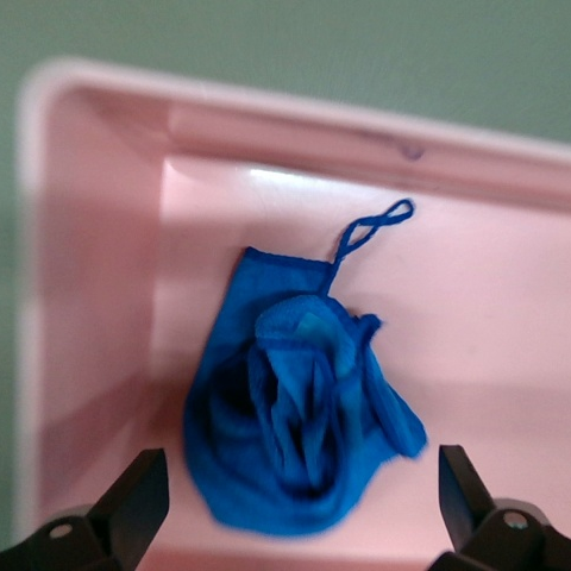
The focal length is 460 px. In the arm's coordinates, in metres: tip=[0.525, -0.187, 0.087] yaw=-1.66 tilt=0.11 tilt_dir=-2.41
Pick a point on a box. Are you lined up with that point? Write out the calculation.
Box: pixel (538, 296)
Going straight down, the gripper lands at: (300, 408)
Offset right in the picture ≈ 0.130 m
Offset up in the picture ≈ 0.036 m
Picture right, in the arm's axes = (cos(yaw), sin(yaw)) = (cos(-1.66), sin(-1.66)) = (-0.089, -0.996)
Picture up, in the arm's axes = (-sin(yaw), cos(yaw)) = (0.996, -0.089)
Move = offset right × picture right + offset up × picture up = 0.130 × (-0.089, -0.996) + 0.036 × (0.996, -0.089) = (0.024, -0.133) m
Goal = tip + move = (0.525, -0.187) + (0.024, -0.133) = (0.549, -0.320) m
Length of the move = √(0.024² + (-0.133)²) = 0.135 m
Lined up (within 0.02 m)? 0.135 ≥ 0.02, so no
